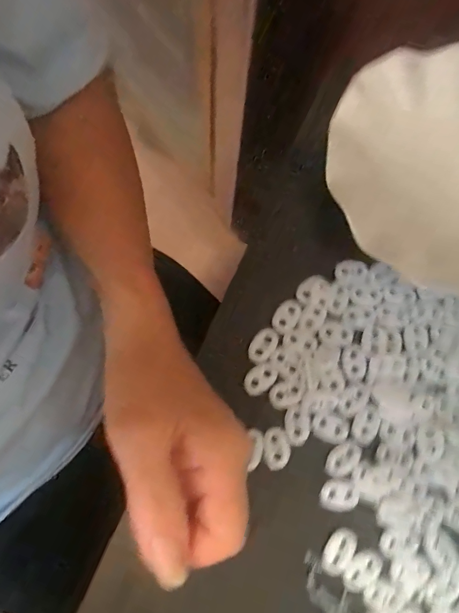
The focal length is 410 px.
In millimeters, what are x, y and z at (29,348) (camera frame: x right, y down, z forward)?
(-136, 29, 277)

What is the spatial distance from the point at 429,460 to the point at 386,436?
0.028m

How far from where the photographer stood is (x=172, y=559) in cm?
16.7

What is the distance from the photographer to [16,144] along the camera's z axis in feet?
0.701

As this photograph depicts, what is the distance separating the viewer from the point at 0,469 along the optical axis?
0.292m

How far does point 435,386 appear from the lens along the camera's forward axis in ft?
0.866

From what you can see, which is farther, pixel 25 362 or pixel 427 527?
pixel 25 362

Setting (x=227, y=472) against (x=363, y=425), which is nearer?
(x=227, y=472)

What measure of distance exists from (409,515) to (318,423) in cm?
7.4

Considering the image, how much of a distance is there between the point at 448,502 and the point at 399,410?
0.060 meters

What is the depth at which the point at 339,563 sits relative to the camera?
9.26 inches

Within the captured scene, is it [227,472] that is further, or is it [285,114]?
[285,114]

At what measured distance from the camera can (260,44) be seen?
0.222 metres

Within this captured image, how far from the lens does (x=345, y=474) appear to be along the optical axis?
249mm

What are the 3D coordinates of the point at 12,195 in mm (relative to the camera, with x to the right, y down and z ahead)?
(-116, -59, 218)

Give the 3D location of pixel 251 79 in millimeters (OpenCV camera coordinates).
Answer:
(14, -144, 259)

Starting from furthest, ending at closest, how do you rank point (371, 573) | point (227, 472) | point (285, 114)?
point (285, 114), point (371, 573), point (227, 472)

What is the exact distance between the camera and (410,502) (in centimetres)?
24.5

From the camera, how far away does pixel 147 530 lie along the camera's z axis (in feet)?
0.558

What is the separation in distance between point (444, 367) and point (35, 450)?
0.293 meters

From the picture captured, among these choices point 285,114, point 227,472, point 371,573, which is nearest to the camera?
point 227,472

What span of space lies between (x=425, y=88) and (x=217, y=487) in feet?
1.030

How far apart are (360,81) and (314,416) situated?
0.772 ft
